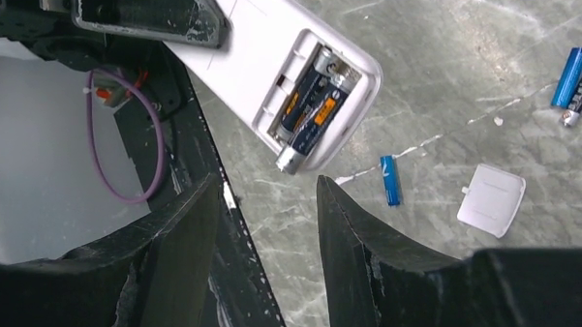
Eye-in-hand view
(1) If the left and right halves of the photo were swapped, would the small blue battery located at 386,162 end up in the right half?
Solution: No
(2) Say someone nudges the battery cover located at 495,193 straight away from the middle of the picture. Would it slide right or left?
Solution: Right
